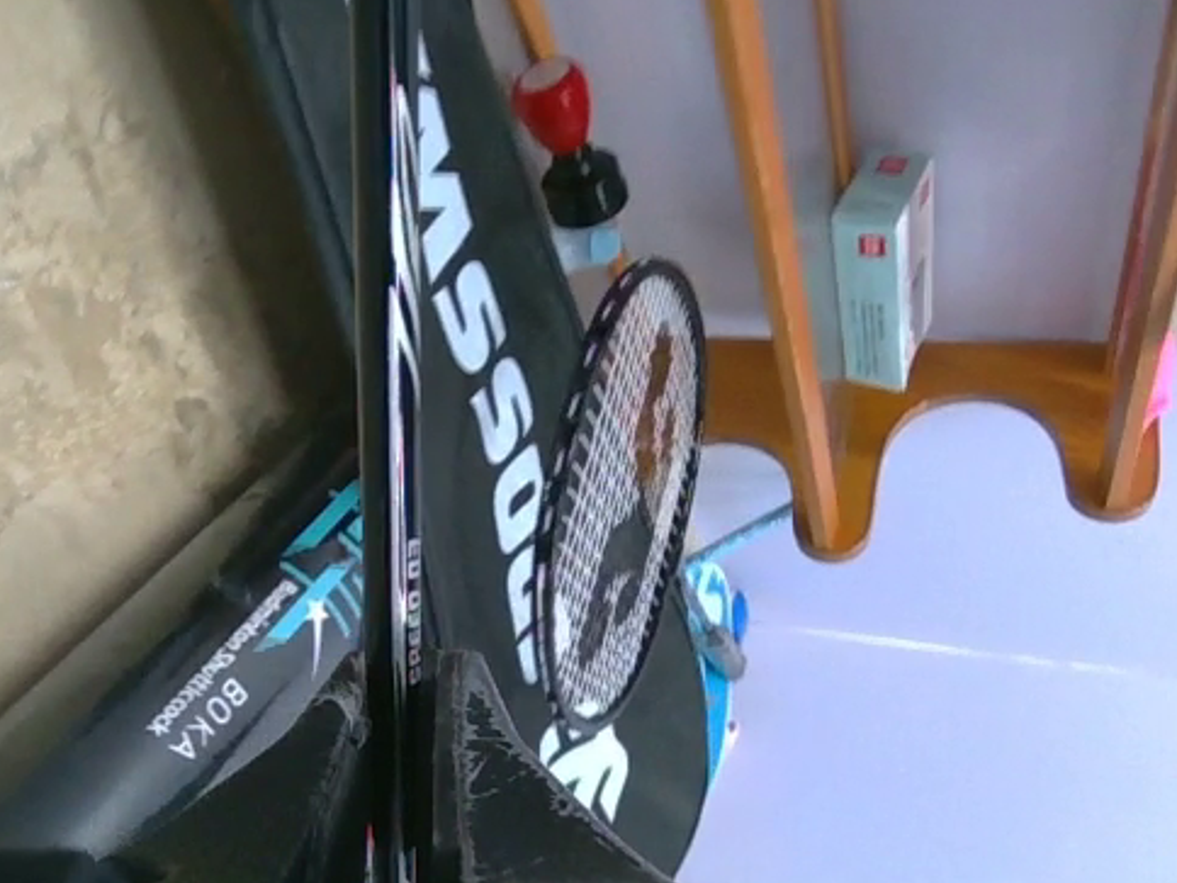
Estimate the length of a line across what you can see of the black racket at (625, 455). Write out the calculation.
Real span ≈ 19.2 cm
Endpoints: (576, 734), (660, 260)
Span in pixels = sqrt((660 - 576)^2 + (734 - 260)^2) = 481 px
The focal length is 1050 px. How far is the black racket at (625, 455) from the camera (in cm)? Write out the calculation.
Distance = focal length * real span / span in pixels = 1050 * 19.2 / 481 = 41.9 cm
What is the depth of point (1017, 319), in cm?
58.1
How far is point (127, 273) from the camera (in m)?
0.316
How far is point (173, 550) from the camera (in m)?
0.345
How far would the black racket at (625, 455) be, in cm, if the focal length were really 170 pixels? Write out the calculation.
Distance = focal length * real span / span in pixels = 170 * 19.2 / 481 = 6.8 cm
